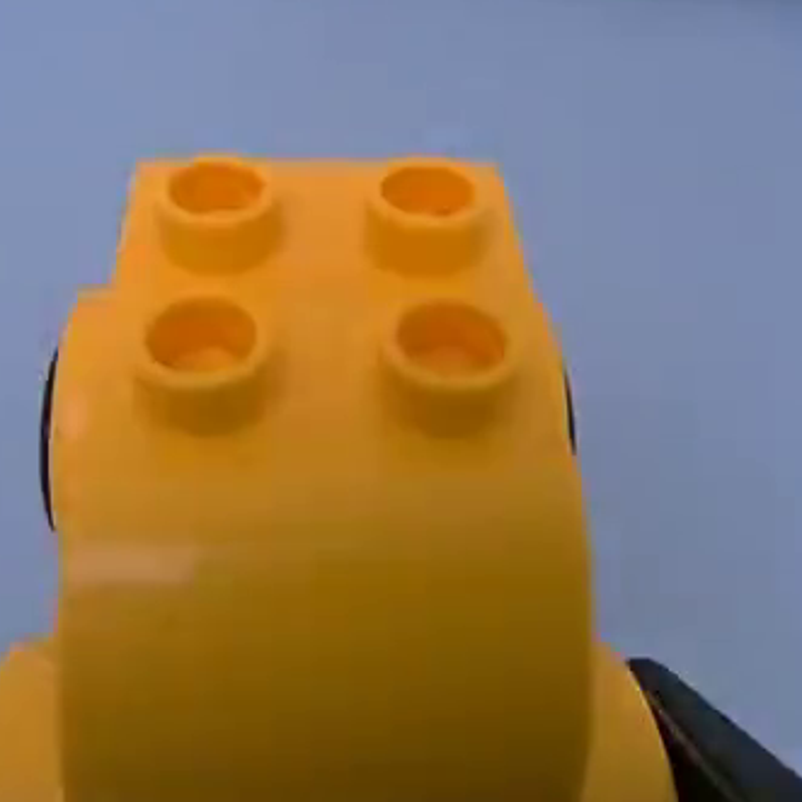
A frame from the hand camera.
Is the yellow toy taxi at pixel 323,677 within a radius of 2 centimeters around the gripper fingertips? nope
